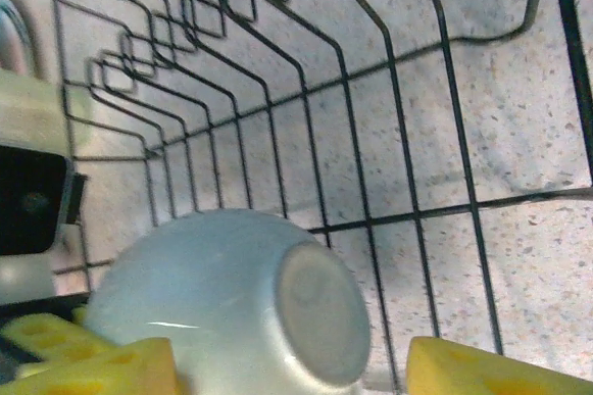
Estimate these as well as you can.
**Side offset from my fingertips to the white bowl @ (232,317)?**
16 millimetres to the left.

**Would the hand remain short of the white bowl @ (232,317) following a 50 millimetres forward move along its axis?
[a] Yes
[b] No**
b

